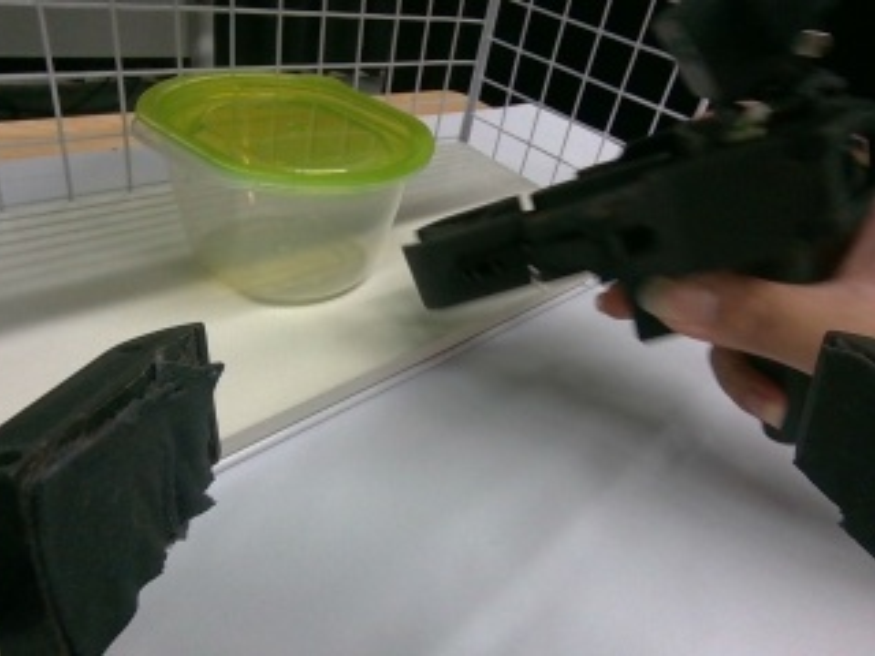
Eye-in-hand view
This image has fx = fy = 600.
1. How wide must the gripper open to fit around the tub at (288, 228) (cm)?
approx. 9.7 cm
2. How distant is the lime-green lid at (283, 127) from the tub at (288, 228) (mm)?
approx. 69 mm
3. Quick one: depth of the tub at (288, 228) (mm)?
approx. 209 mm
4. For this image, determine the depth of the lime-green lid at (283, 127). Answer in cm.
approx. 25.3 cm
